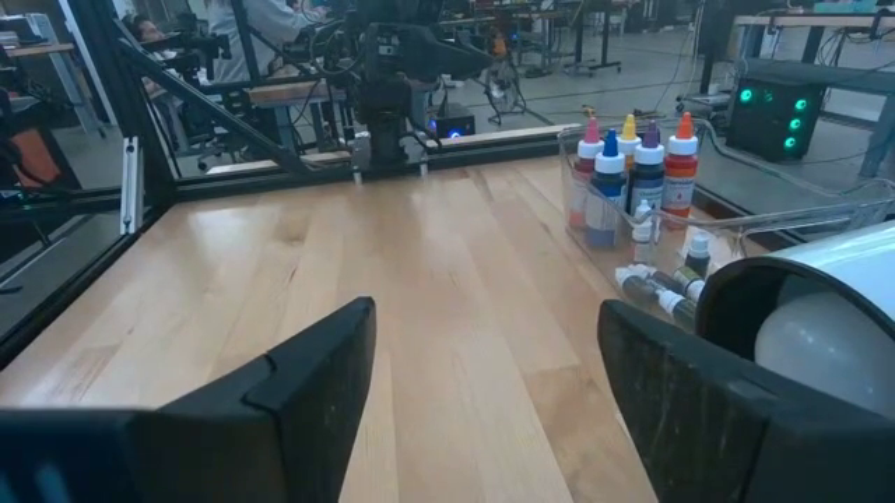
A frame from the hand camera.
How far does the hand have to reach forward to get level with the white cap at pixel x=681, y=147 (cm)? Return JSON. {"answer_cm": 35.9}
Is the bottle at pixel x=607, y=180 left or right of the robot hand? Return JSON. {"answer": "right"}
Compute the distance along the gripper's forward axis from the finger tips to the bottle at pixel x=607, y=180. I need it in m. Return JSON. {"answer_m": 0.339}
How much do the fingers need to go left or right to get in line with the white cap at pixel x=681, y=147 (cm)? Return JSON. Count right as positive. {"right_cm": 22.4}
